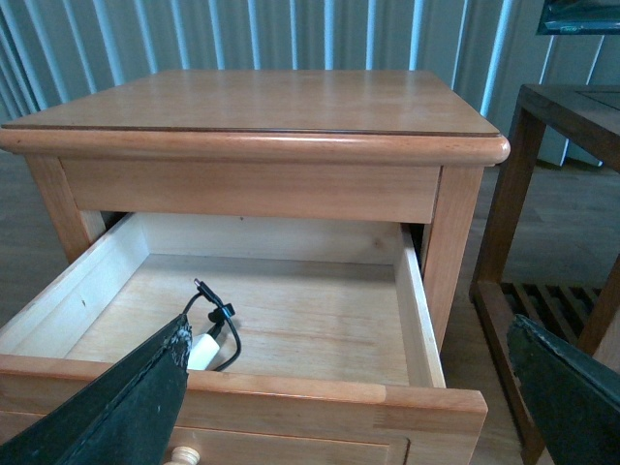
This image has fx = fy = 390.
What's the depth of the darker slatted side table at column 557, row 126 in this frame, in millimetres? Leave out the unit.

545

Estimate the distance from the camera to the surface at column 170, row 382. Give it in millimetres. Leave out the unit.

87

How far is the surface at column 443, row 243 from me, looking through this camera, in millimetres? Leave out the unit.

394

